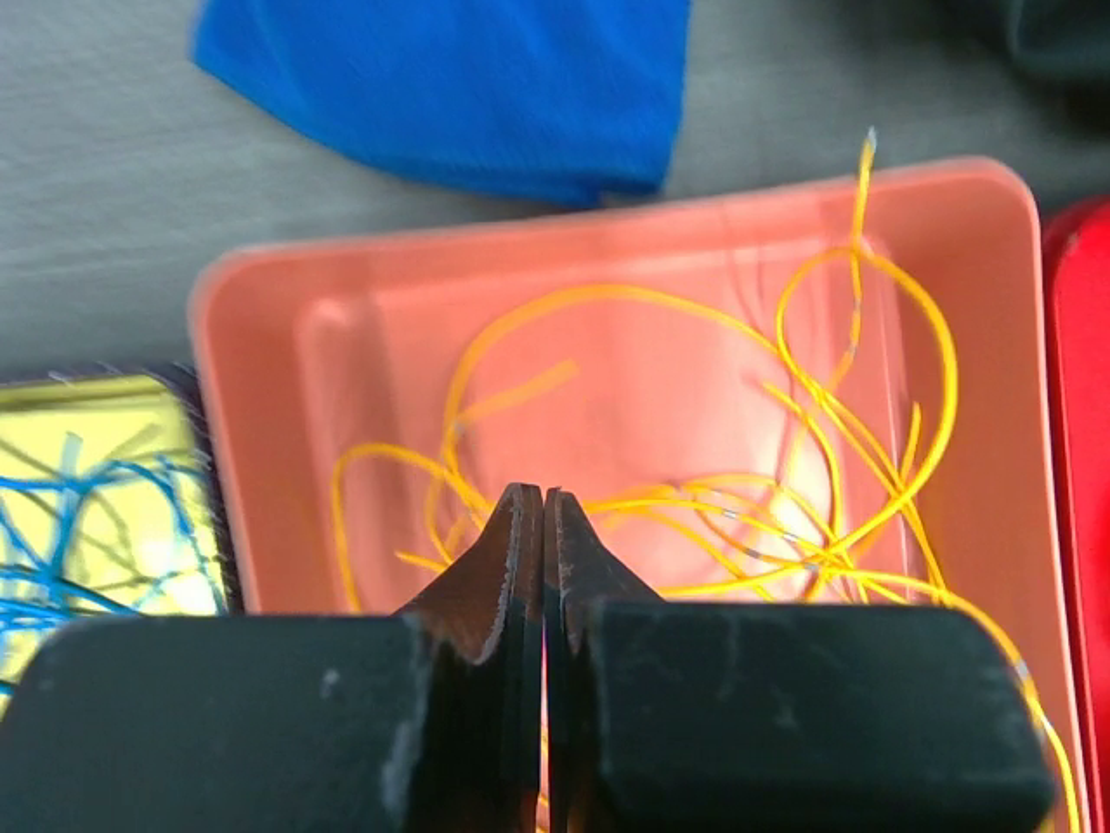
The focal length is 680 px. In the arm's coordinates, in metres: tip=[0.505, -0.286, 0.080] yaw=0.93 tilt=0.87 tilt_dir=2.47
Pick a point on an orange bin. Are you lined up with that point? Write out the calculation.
Orange bin: pixel (330, 342)
Spot straight below the gripper: (534, 479)
Offset right in the picture: about -0.060 m
Offset up in the picture: about 0.040 m
Picture right, in the arm's axes = (cos(yaw), sin(yaw)) = (cos(0.93), sin(0.93)) = (0.598, 0.802)
Picture up, in the arm's axes = (-sin(yaw), cos(yaw)) = (-0.802, 0.598)
Move = offset right * picture right + offset up * picture up = -0.060 * (0.598, 0.802) + 0.040 * (-0.802, 0.598) = (-0.068, -0.024) m
Target = tip + move = (0.505, -0.286) + (-0.068, -0.024) = (0.437, -0.310) m
Distance to move = sqrt((-0.068)^2 + (-0.024)^2) = 0.072 m
Lined up (within 0.02 m)? 0.072 >= 0.02, so no
